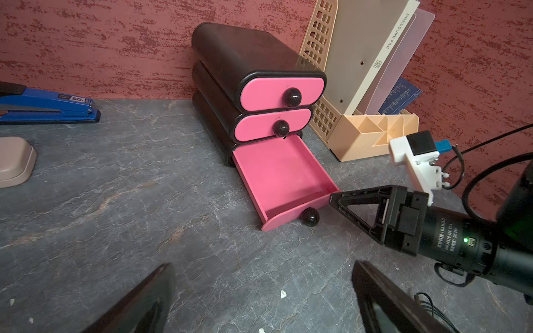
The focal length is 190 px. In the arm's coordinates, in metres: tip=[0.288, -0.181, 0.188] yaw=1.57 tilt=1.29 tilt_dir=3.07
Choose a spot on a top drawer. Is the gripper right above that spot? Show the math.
Top drawer: at (265, 78)
Where the gripper would land: (224, 329)
Offset right in the image ≈ 0.002 m
Offset up in the image ≈ 0.246 m
Image right, in the arm's axes = (cos(yaw), sin(yaw)) = (cos(1.57), sin(1.57)) = (0.001, 1.000)
Image up, in the arm's axes = (-sin(yaw), cos(yaw)) = (-1.000, 0.001)
Move = offset right × image right + offset up × image up = 0.002 × (0.001, 1.000) + 0.246 × (-1.000, 0.001) = (-0.246, 0.002) m
Target = tip + move = (0.288, -0.181) + (-0.246, 0.002) = (0.042, -0.179) m
Length of the move = √((-0.246)² + 0.002²) = 0.246 m
Lined up (within 0.02 m)? 0.246 ≥ 0.02, so no
